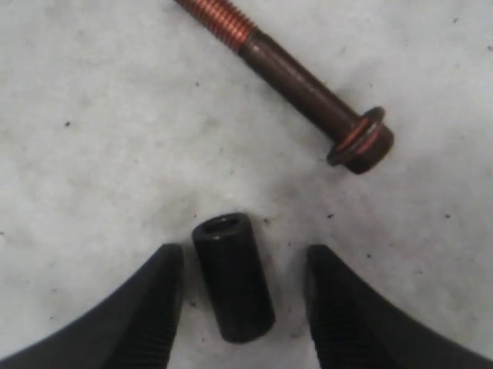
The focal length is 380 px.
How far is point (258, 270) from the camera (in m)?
0.114
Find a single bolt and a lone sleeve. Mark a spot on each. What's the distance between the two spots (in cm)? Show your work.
Single bolt: at (309, 92), depth ≈ 10.3 cm
Lone sleeve: at (233, 277), depth ≈ 11.0 cm
Difference in the image plane ≈ 5.7 cm
Depth difference = 11.0 - 10.3 = 0.7 cm
Total distance = sqrt(difference in the image plane^2 + depth difference^2) = sqrt(5.7^2 + 0.7^2) = 5.7 cm
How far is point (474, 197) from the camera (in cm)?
11.9
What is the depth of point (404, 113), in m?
0.113
